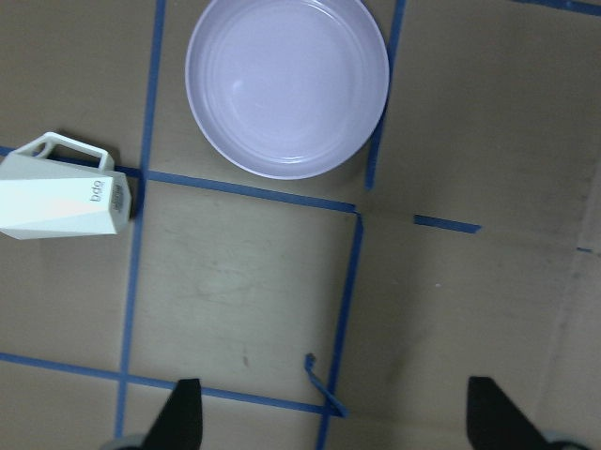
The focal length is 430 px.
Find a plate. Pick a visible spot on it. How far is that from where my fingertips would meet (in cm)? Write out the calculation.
Where the fingertips would meet: pixel (336, 382), depth: about 16.0 cm
Plate: pixel (286, 75), depth: about 44.7 cm
Ahead = object depth - fingertip depth = 44.7 - 16.0 = 28.7 cm
Right of the fingertips: about -3.0 cm
Down from the fingertips: about -21.2 cm
Total distance = sqrt(ahead^2 + right^2 + down^2) = sqrt(28.7^2 + (-3.0)^2 + (-21.2)^2) = 35.8 cm
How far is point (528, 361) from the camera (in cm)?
49.9
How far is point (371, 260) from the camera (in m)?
0.482
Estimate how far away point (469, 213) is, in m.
0.472
